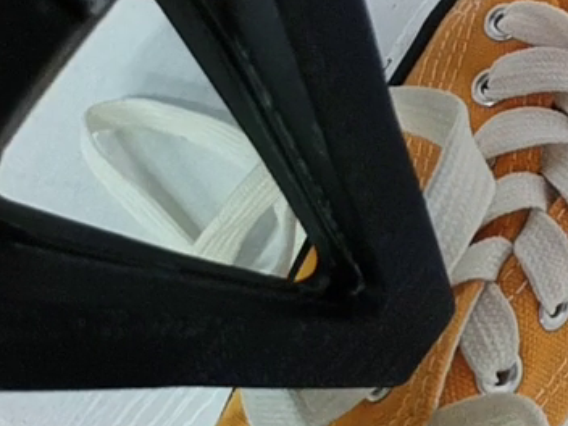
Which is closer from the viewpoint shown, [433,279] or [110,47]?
[433,279]

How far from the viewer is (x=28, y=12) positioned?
0.104ft

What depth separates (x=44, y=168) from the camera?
0.189 m

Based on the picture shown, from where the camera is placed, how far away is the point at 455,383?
0.090m

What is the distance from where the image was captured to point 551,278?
0.091m

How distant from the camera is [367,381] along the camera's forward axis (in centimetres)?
6.8

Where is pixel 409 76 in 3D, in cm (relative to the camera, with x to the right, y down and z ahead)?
(3.1, -3.3, 13.2)

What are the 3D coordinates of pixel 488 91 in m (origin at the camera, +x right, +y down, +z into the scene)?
(0.045, -0.027, 0.115)

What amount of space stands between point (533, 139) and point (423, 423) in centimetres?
5.9

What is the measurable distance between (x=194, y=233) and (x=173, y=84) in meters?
0.051

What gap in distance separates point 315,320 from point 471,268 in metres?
0.048

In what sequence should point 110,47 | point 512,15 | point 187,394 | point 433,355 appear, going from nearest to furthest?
point 433,355 → point 512,15 → point 187,394 → point 110,47

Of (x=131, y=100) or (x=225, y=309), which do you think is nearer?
(x=225, y=309)

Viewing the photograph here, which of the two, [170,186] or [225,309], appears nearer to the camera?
[225,309]

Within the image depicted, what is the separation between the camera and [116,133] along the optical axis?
0.183m

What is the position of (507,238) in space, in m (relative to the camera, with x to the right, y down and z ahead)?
(0.041, 0.005, 0.097)

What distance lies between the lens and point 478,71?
12.0 cm

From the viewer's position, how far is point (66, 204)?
0.184m

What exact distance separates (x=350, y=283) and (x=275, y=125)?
0.072 feet

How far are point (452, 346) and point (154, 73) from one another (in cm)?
13.9

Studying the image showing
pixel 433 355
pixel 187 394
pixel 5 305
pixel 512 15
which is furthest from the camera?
pixel 187 394

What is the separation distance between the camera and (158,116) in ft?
0.589

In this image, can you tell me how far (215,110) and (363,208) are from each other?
0.126 meters
